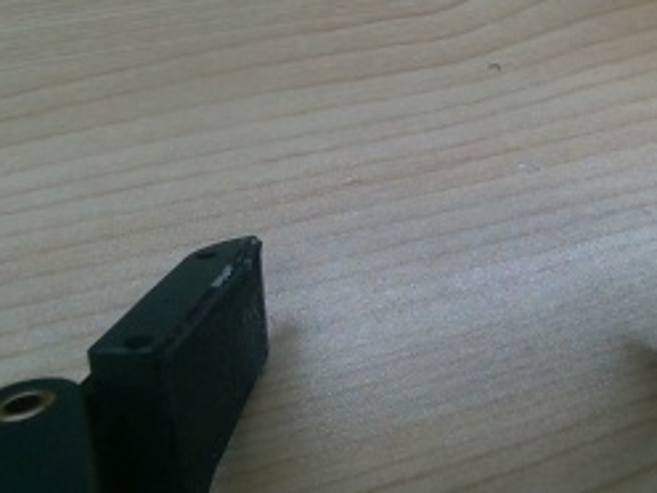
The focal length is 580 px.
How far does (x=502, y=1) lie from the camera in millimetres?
143

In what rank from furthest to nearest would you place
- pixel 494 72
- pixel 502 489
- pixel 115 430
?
pixel 494 72
pixel 502 489
pixel 115 430

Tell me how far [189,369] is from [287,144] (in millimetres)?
70

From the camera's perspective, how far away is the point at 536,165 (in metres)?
0.118

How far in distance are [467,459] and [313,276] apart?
4.3 centimetres

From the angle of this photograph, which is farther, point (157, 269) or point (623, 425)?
point (157, 269)

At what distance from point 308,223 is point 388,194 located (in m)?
0.017

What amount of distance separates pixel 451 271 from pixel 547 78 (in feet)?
0.185

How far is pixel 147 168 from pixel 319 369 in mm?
59

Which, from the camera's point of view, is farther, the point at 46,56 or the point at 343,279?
the point at 46,56

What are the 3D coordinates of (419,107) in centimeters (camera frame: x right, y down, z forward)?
(2.1, -3.2, 12.9)

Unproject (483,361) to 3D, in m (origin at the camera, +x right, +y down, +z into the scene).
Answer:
(0.028, 0.021, 0.099)

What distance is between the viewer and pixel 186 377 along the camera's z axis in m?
0.068

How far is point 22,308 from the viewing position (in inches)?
4.56

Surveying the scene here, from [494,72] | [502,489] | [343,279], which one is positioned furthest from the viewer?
[494,72]

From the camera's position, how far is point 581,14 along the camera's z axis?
0.138 metres

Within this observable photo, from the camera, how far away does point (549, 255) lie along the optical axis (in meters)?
0.107

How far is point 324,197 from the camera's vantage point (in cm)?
12.0

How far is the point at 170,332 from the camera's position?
0.067m

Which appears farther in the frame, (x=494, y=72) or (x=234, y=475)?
(x=494, y=72)

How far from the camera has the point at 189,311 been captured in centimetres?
7.1

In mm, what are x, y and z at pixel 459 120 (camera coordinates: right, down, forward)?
(30, -28, 126)

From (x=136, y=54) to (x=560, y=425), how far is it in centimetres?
12.6
